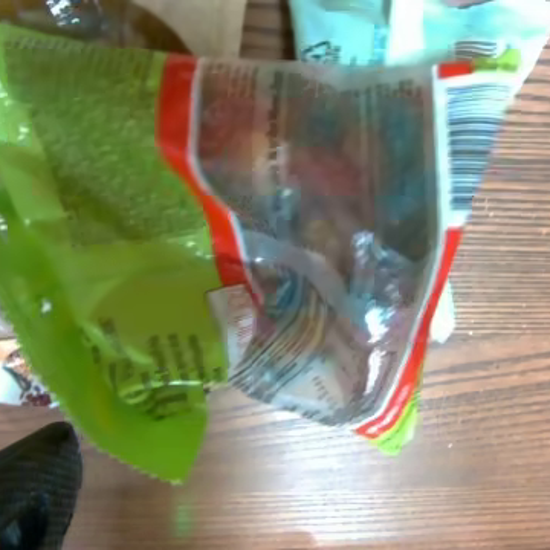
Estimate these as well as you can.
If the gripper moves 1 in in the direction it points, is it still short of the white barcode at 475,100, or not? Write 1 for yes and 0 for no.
1
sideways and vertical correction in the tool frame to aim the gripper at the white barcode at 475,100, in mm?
Move 40 mm right and 56 mm up.
